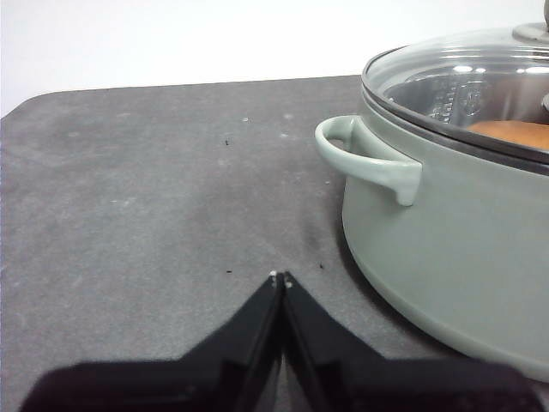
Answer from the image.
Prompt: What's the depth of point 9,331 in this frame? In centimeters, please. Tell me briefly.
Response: 26.0 cm or so.

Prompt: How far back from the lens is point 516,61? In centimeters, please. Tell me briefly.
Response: 31.9 cm, roughly.

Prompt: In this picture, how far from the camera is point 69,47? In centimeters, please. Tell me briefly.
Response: About 67.1 cm.

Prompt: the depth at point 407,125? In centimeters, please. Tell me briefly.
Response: Roughly 19.5 cm from the viewpoint.

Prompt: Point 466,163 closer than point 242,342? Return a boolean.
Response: false

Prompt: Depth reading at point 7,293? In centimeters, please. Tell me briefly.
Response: 28.9 cm.

